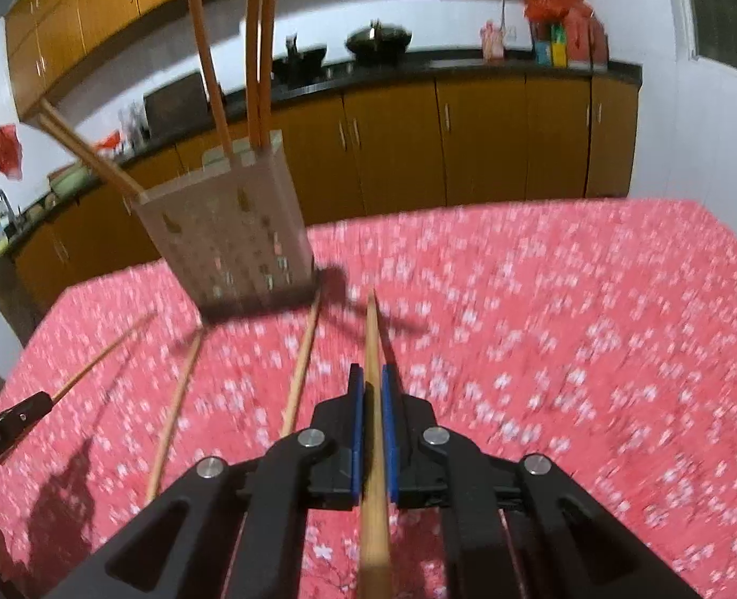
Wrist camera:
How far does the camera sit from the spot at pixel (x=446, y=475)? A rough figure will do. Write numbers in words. seven centimetres
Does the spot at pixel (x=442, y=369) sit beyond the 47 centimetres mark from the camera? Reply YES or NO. NO
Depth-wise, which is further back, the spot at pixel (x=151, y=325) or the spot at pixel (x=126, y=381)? the spot at pixel (x=151, y=325)
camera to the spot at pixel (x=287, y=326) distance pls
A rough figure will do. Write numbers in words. twenty-eight centimetres
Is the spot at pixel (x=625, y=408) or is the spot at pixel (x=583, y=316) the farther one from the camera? the spot at pixel (x=583, y=316)
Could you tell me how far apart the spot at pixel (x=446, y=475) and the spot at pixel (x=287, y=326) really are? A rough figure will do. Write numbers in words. twenty-three centimetres
